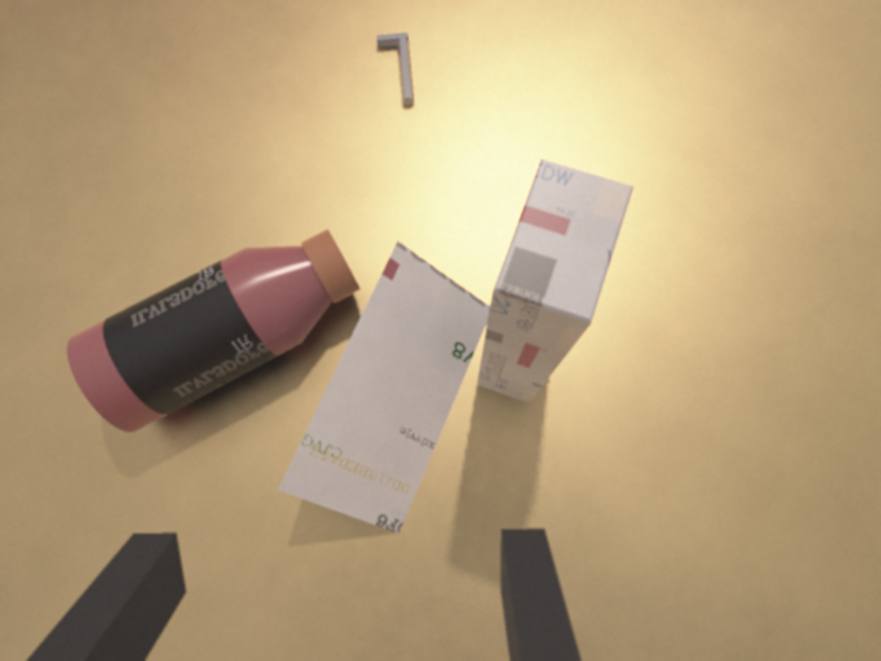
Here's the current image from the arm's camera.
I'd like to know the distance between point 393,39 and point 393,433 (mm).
209
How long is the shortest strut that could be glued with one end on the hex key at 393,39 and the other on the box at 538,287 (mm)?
121
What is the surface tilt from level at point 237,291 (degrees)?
4
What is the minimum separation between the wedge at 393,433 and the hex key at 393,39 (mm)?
94
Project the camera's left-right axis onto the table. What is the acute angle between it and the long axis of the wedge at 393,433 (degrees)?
67
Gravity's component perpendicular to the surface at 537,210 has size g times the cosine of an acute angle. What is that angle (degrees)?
0
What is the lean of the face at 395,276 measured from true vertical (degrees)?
49
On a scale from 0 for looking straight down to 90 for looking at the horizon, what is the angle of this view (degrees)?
16
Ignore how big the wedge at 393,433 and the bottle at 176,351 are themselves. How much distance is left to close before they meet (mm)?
10
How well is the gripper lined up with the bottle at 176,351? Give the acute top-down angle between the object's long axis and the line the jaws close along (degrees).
29
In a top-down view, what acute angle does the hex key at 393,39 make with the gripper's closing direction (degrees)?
85
